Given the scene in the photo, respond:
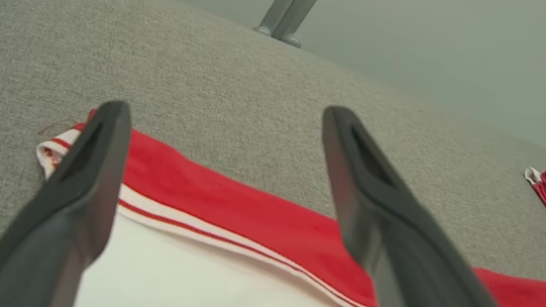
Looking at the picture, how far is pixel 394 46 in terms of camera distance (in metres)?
0.867

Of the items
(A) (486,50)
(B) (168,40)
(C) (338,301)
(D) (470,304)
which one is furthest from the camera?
(A) (486,50)

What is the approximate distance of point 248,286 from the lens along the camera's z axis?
0.750 ft

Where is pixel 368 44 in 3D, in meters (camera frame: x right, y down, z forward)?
(0.160, -0.186, 0.855)

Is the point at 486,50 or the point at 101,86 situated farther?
the point at 486,50

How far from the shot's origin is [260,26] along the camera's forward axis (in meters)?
0.776

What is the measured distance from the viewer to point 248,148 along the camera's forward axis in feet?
0.998

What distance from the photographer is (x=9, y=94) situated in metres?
0.230

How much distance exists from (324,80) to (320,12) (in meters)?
0.402

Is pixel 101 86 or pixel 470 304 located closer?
pixel 470 304

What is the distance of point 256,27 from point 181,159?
0.555 m

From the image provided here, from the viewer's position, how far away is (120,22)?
331mm

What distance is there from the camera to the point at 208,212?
241mm

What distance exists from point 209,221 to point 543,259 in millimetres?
288

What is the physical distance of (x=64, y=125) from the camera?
0.237m

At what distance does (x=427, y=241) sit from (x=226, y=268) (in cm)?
15.7

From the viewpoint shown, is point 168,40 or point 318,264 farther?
point 168,40

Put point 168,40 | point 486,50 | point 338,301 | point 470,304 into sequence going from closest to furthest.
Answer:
point 470,304 → point 338,301 → point 168,40 → point 486,50

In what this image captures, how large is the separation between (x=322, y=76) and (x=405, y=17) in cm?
45.7

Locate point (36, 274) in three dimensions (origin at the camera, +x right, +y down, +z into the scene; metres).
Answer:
(-0.034, 0.018, 0.070)

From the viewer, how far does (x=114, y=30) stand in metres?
0.319

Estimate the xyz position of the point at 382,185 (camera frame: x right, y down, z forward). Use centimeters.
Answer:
(1.9, 0.6, 9.2)

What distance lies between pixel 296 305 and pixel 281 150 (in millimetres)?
111
